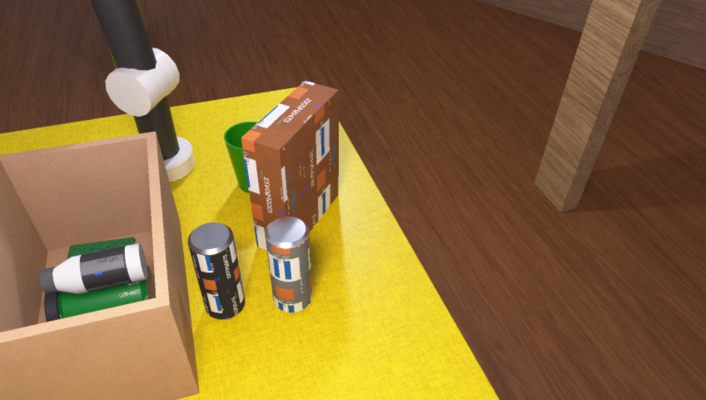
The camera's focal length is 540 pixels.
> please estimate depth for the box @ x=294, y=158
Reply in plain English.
I'd say 70.2 cm.
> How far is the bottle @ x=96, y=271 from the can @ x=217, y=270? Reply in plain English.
Looks like 13.2 cm.
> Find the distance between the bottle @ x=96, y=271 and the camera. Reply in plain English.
Depth: 60.7 cm.
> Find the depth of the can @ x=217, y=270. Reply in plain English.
64.1 cm, roughly.
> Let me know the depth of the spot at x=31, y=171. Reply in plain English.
It's 70.0 cm away.
